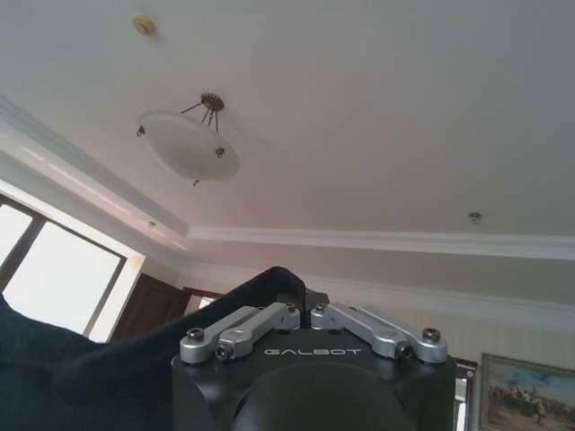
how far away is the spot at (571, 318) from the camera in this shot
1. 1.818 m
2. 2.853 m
2
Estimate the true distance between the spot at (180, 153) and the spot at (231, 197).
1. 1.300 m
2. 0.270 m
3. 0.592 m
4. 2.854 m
1
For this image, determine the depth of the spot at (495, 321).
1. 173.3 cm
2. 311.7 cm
2
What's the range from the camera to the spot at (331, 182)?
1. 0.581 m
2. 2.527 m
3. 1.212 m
2
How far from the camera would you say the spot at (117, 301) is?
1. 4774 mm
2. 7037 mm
1
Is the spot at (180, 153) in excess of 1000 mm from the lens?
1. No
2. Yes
2
